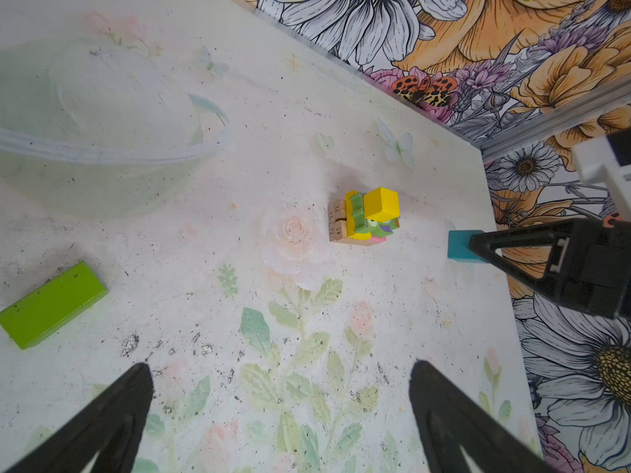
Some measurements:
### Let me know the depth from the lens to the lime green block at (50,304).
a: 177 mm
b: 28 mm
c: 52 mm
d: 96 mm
a

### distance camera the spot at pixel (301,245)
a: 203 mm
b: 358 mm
b

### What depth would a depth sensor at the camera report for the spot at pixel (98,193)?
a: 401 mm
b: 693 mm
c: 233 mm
c

